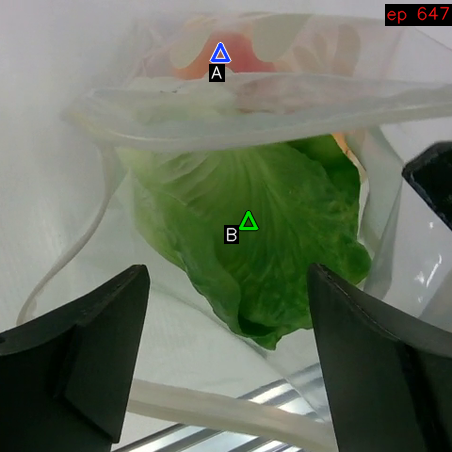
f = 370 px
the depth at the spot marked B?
About 7 in

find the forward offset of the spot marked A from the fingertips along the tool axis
About 9 in

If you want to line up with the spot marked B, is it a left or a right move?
Right

